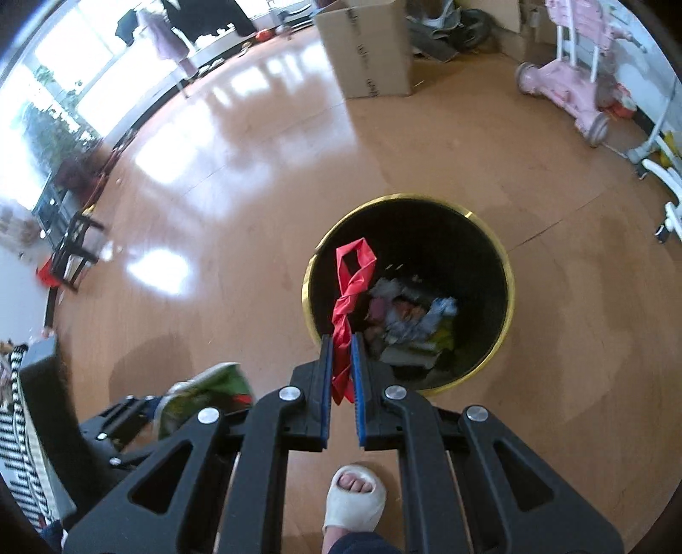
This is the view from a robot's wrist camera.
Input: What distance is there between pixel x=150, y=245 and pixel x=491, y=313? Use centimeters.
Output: Straight line: 115.8 cm.
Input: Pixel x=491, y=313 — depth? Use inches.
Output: That's 11.5 in.
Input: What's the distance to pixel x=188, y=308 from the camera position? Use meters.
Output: 0.676 m from the camera.
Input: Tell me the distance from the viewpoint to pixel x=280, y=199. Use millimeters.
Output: Estimated at 716 mm.
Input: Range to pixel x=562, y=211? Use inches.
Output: That's 18.6 in.
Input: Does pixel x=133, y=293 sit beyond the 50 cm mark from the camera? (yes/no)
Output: yes
